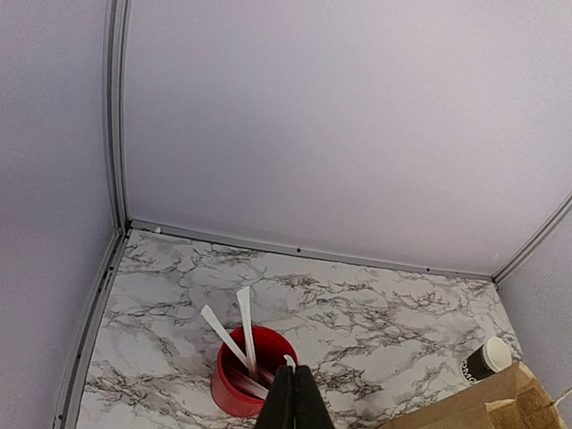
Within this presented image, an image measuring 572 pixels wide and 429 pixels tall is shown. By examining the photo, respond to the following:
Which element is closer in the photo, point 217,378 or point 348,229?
point 217,378

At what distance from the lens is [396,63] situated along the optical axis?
0.446 m

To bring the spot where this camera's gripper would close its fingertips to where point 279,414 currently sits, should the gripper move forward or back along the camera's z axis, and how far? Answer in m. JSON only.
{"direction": "back", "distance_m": 0.028}

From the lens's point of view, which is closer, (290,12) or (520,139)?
(290,12)

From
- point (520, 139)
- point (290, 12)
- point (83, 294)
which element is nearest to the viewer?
point (290, 12)

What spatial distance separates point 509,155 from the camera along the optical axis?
574 mm

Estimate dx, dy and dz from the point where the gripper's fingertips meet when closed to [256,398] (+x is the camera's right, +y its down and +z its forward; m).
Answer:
(-0.045, 0.173, 0.245)

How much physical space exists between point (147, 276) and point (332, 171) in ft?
1.417

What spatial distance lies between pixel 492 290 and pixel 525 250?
0.177 m

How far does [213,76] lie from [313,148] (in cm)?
22.8

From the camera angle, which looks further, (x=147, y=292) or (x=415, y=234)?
(x=415, y=234)

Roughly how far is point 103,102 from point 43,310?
361mm

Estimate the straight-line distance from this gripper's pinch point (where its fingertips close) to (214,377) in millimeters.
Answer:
367

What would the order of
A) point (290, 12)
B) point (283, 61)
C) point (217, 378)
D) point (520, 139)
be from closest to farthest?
point (217, 378)
point (290, 12)
point (283, 61)
point (520, 139)

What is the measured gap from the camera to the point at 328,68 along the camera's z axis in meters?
0.455

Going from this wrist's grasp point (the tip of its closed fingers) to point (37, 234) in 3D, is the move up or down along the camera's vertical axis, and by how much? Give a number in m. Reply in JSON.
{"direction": "up", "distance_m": 0.034}

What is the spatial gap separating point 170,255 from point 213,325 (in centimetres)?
32.5

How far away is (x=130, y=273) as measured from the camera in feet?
1.783

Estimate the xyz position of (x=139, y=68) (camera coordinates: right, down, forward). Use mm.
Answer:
(-258, -259, 427)

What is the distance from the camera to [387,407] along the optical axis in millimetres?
493

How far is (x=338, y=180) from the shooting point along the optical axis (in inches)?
24.21

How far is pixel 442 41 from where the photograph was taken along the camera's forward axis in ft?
1.353

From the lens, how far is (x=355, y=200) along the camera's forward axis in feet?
2.148

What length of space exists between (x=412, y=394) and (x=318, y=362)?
221mm

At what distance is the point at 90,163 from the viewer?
17.77 inches

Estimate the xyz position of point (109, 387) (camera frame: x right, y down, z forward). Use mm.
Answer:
(-298, 273, 380)

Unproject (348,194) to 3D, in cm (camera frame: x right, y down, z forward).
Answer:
(12.2, -5.6, 64.1)
